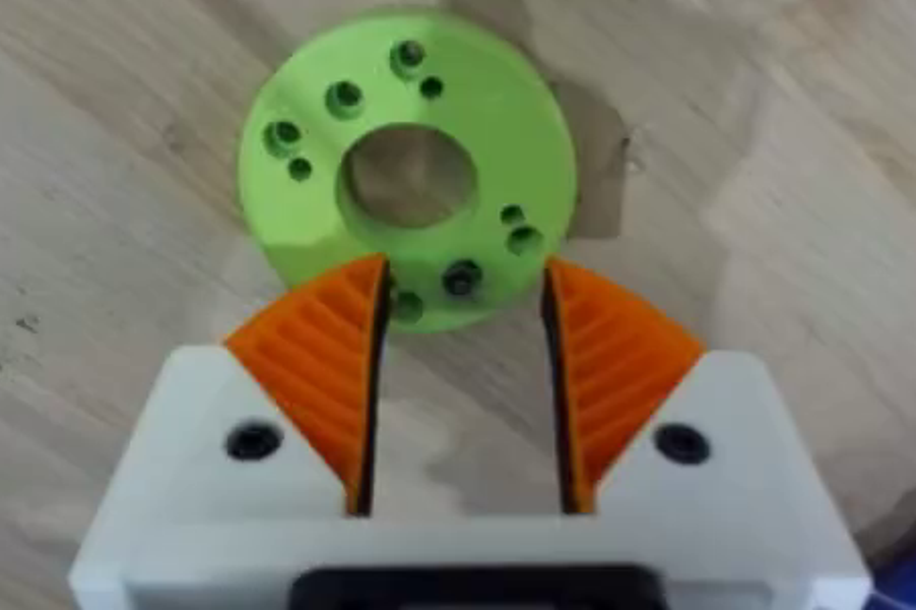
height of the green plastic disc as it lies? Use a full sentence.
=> The green plastic disc stands 2.0 centimetres high.
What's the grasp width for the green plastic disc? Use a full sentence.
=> For the green plastic disc, the width is 8.6 centimetres.
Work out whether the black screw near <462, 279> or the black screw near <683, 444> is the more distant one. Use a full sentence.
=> Between the black screw near <462, 279> and the black screw near <683, 444>, the one lying at greater depth is the black screw near <462, 279>.
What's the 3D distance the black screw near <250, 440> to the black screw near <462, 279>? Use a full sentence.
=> The black screw near <250, 440> and the black screw near <462, 279> sit about 9.9 centimetres from each other.
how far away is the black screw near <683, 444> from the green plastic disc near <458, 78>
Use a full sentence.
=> The distance from the green plastic disc near <458, 78> to the black screw near <683, 444> is 10.3 centimetres.
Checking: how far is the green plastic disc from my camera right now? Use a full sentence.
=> Relative to the camera, the green plastic disc sits at a depth of 18.0 centimetres.
